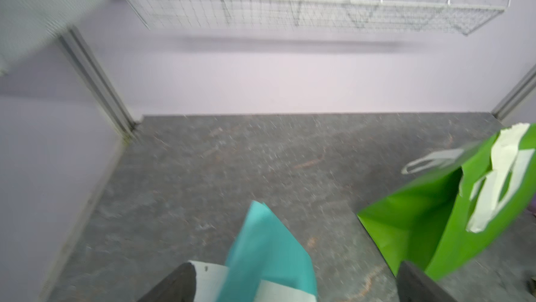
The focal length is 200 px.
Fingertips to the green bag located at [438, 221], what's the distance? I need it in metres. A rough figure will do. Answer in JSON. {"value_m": 0.27}
